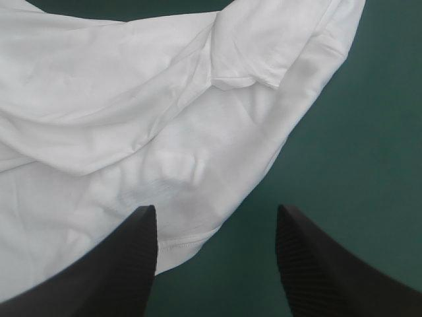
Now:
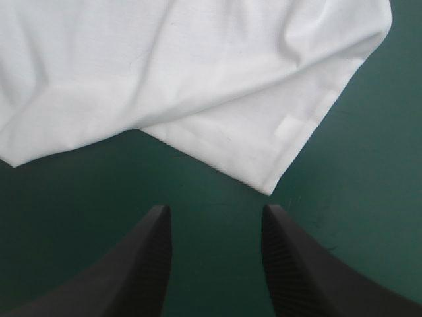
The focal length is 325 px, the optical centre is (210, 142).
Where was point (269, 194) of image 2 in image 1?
out of view
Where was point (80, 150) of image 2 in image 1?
out of view
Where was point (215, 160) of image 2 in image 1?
out of view
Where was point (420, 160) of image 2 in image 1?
out of view
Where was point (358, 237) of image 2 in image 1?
out of view
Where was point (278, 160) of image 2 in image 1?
out of view
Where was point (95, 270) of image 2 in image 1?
on the gripper
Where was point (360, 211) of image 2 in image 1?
out of view
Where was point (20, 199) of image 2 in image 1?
out of view
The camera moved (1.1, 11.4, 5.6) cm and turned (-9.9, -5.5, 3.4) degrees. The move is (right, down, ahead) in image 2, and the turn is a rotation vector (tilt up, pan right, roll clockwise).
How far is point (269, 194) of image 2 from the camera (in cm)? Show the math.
Same point in image 1: out of view, so can't triangulate
Estimated depth: about 26.1 cm
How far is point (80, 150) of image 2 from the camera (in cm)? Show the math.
Same point in image 1: out of view, so can't triangulate
Estimated depth: about 29.2 cm
